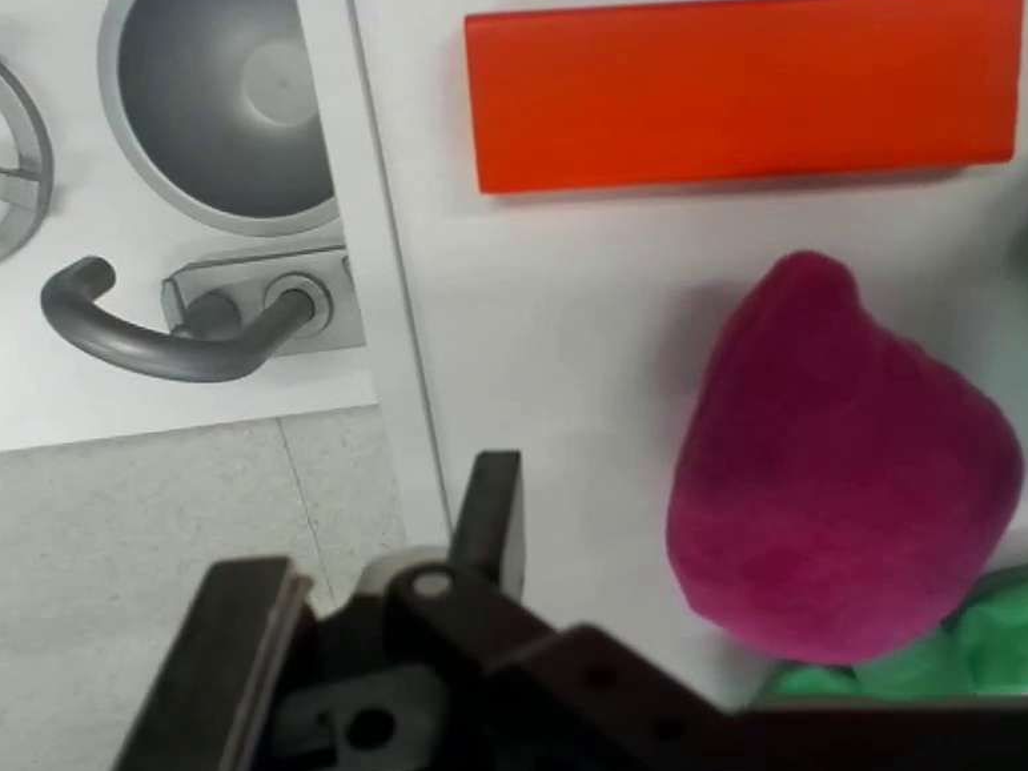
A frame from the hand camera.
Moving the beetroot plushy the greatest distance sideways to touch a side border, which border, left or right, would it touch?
left
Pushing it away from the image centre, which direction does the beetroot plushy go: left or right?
right
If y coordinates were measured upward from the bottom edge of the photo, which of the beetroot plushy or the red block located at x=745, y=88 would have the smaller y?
the beetroot plushy
